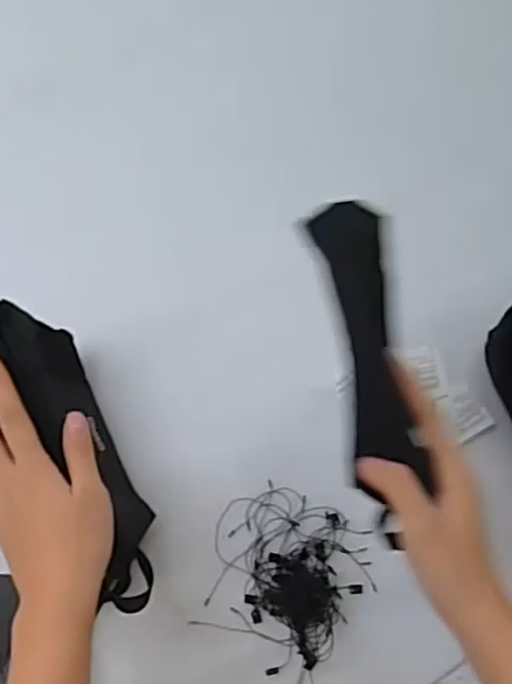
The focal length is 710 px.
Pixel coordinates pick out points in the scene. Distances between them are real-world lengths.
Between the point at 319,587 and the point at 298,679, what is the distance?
0.074m

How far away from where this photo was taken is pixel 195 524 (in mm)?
545

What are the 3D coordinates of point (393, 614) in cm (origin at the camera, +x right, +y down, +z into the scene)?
(10.7, 21.3, 52.2)

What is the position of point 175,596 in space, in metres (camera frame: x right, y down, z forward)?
(-0.063, 0.200, 0.533)

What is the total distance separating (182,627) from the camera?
1.733 feet

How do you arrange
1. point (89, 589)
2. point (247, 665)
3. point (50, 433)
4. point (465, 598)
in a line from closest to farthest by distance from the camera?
point (465, 598), point (89, 589), point (50, 433), point (247, 665)

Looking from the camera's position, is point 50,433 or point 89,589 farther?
point 50,433

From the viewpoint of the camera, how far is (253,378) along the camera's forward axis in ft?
1.868

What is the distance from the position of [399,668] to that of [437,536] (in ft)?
0.685

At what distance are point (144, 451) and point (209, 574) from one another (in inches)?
4.42

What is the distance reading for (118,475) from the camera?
0.540 m

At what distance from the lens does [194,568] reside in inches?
21.12

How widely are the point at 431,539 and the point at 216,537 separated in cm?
21.8

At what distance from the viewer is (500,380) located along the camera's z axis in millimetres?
541

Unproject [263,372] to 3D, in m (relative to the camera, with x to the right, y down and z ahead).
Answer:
(0.007, 0.027, 0.568)

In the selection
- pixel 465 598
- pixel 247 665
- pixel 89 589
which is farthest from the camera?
pixel 247 665

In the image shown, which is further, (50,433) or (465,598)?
(50,433)

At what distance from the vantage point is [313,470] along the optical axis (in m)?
0.548

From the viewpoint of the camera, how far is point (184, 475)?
1.821 ft

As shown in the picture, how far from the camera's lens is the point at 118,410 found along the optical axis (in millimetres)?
587

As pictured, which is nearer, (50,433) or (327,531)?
(50,433)

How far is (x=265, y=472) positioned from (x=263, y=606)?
0.104 metres
